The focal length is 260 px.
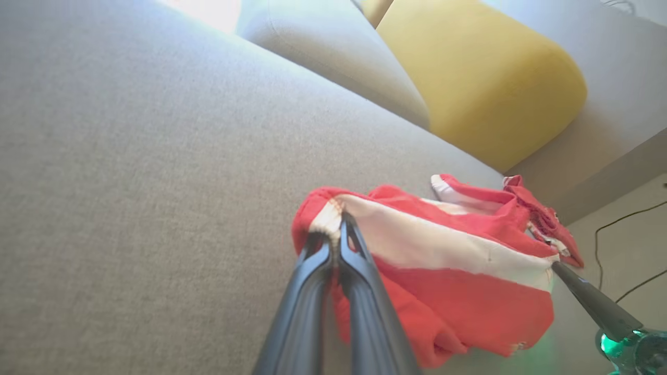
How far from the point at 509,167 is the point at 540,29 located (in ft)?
1.887

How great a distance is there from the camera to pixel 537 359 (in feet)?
0.881

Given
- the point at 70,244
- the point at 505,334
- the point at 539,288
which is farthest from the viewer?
the point at 539,288

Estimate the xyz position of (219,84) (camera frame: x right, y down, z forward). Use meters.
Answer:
(-0.110, -0.109, 0.241)

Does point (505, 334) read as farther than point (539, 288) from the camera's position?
No

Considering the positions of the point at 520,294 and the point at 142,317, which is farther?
the point at 520,294

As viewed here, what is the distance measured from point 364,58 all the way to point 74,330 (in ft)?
2.532

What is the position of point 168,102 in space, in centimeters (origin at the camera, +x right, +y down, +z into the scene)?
(-12.9, -7.5, 19.6)

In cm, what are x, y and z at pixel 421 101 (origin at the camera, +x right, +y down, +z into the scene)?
(28.5, -31.6, 82.0)

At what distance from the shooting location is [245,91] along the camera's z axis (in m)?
0.255

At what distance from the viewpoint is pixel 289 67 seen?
36.0 centimetres

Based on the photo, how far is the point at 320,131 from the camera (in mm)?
280

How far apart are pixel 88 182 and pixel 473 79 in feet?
3.010

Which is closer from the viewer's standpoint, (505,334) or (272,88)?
(505,334)

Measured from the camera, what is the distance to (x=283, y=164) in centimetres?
21.8

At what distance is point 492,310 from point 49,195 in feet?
0.964

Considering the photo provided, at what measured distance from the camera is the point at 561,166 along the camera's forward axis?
2.525 ft

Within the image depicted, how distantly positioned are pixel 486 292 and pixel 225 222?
19.9 centimetres

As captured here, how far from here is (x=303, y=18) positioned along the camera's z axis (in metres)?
0.633

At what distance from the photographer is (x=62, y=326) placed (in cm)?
10.1

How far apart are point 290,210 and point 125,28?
0.793 ft

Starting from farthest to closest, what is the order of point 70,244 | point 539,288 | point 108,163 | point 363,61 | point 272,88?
point 363,61 > point 272,88 > point 539,288 > point 108,163 > point 70,244

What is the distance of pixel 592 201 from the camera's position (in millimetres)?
806
